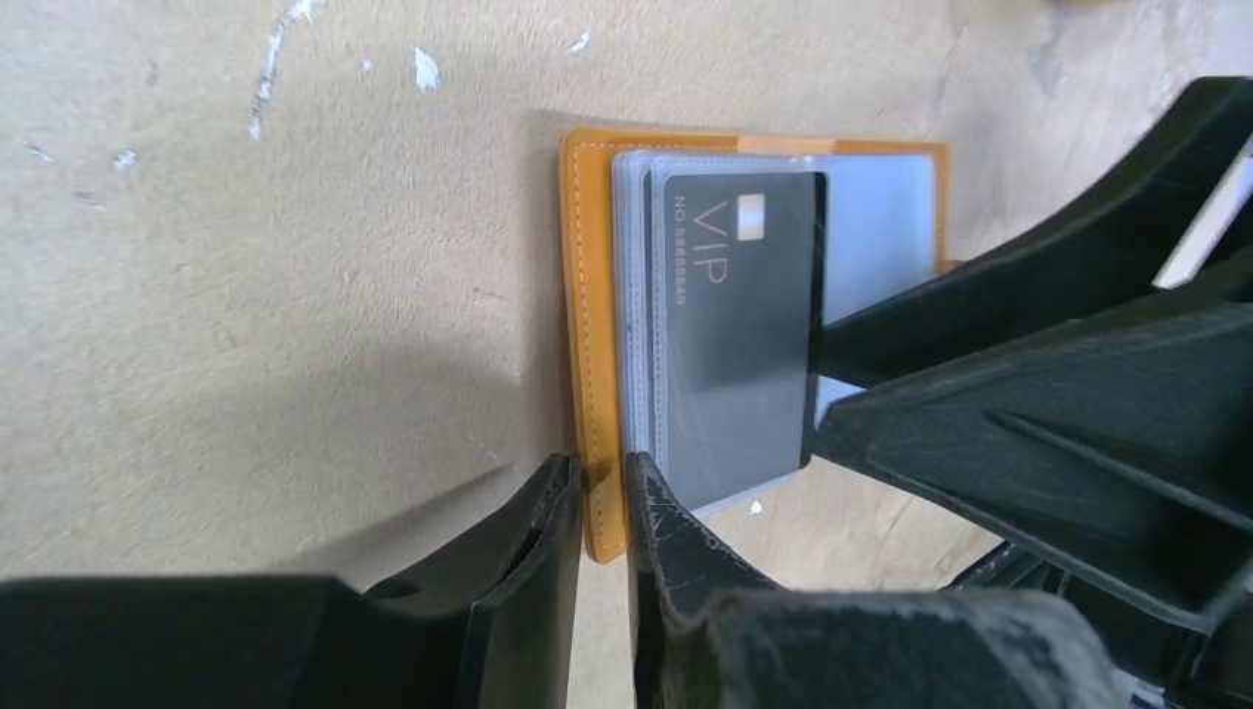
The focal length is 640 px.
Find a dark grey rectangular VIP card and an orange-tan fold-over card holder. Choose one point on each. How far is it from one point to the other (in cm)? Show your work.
Dark grey rectangular VIP card: at (742, 222), depth ≈ 15.7 cm
Orange-tan fold-over card holder: at (593, 144), depth ≈ 14.0 cm
Offset in the image plane ≈ 3.8 cm
Depth offset = 15.7 - 14.0 = 1.7 cm
Distance = sqrt(offset in the image plane^2 + depth offset^2) = sqrt(3.8^2 + 1.7^2) = 4.2 cm
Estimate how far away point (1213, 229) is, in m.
0.15
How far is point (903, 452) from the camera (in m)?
0.14
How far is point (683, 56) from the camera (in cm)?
15.9
